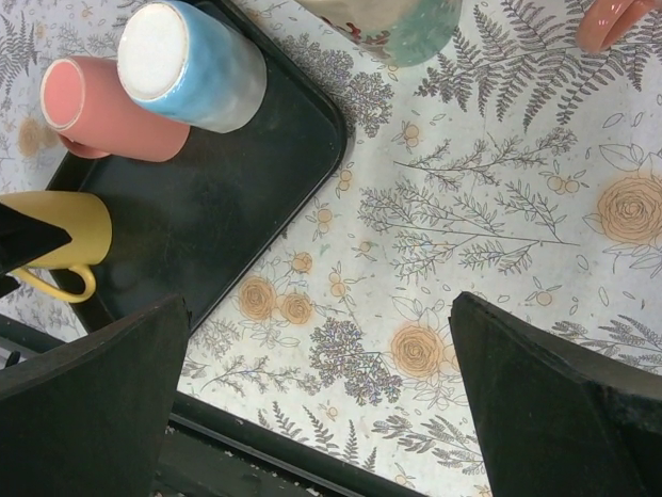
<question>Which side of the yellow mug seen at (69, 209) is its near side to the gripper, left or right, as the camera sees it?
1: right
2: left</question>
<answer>1</answer>
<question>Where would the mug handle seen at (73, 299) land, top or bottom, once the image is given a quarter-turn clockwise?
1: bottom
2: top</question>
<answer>2</answer>
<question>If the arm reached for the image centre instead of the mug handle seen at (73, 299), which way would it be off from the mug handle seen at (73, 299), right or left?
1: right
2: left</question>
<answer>1</answer>
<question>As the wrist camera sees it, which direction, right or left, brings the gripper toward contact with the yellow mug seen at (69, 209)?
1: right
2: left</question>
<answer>2</answer>
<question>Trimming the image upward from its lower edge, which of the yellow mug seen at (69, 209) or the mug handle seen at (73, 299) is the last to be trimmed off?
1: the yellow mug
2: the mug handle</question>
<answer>1</answer>
